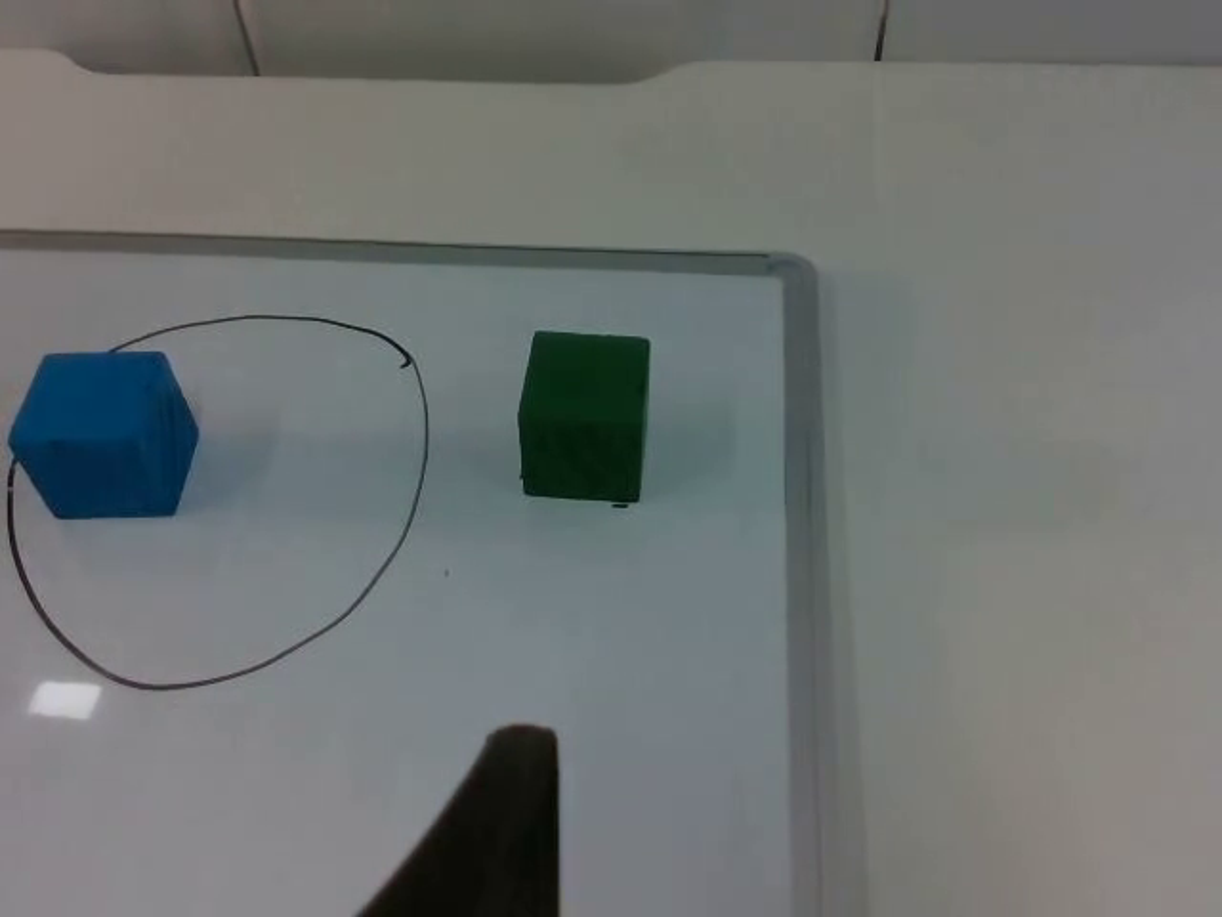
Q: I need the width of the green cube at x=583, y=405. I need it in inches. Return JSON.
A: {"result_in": 1.9}
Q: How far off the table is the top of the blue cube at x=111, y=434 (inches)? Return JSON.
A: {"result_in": 2.2}
